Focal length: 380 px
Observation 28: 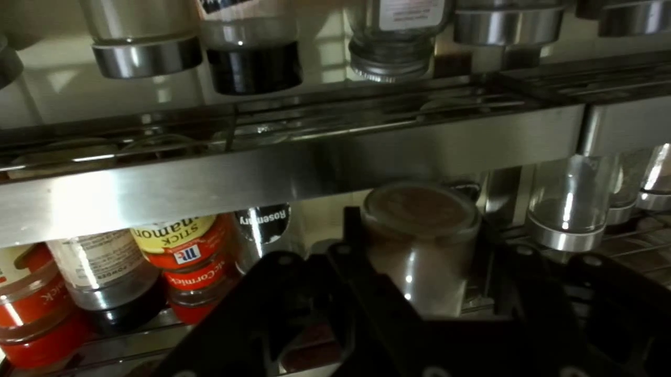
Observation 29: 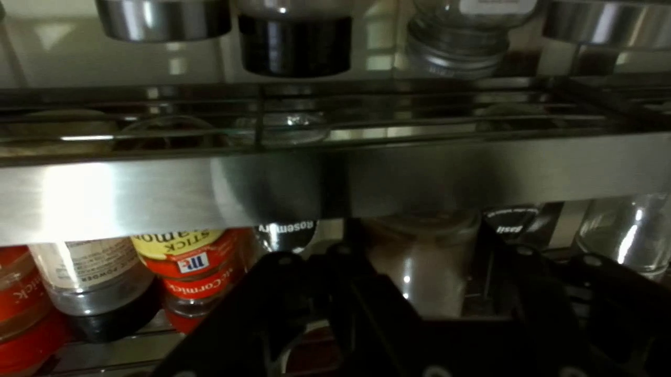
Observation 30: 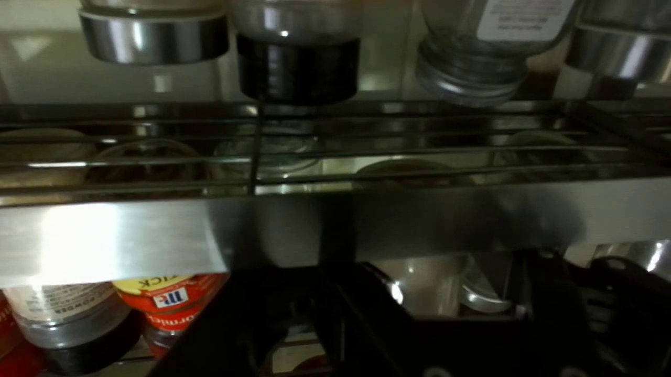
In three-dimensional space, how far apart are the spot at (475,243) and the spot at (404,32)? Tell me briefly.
99 millimeters

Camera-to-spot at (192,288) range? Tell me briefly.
I'd estimate 146 millimeters.

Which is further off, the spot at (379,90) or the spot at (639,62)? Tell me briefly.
The spot at (379,90), by depth.

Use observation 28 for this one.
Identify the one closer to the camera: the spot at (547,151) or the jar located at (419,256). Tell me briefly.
The jar located at (419,256) sits closer.

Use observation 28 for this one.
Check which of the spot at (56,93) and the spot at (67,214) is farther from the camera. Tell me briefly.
The spot at (56,93), I'd say.

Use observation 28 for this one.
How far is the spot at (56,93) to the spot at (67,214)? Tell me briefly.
That's roughly 93 millimeters.

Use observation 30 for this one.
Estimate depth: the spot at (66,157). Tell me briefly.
132 millimeters or so.

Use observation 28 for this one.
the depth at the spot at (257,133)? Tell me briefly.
Close to 187 millimeters.

